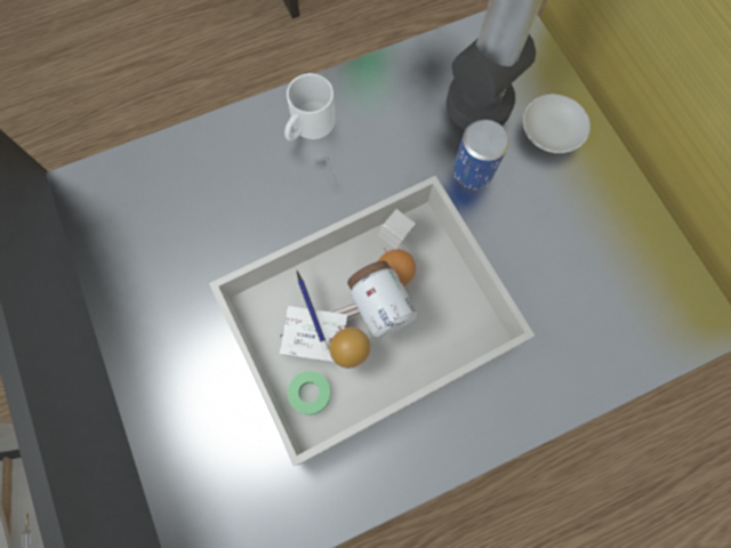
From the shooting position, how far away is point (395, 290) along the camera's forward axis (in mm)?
806

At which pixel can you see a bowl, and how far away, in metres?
(556, 123), 1.017 metres

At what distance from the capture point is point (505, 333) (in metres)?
0.899

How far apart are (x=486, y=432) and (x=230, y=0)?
204.7cm

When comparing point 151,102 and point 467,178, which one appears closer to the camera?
point 467,178

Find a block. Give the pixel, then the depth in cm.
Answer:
(396, 228), 85.6 cm

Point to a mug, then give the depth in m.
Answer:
(310,99), 1.020 m

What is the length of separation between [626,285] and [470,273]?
264 mm

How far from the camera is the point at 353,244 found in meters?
0.944

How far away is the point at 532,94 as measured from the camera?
3.416ft

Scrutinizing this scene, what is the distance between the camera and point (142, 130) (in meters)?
2.034

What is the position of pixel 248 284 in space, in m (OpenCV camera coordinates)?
(-0.191, 0.018, 0.902)

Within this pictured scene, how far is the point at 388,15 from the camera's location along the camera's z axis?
2.201m

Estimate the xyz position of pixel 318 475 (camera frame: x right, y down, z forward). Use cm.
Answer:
(-7.2, 30.5, 83.5)

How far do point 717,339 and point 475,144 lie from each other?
51.0cm

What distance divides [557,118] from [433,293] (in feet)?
1.366

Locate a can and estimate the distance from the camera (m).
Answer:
(480, 153), 0.878 m

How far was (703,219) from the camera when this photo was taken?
1014mm

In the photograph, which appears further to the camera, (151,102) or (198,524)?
(151,102)

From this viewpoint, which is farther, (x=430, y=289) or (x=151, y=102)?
(x=151, y=102)

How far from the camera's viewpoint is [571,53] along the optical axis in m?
1.175
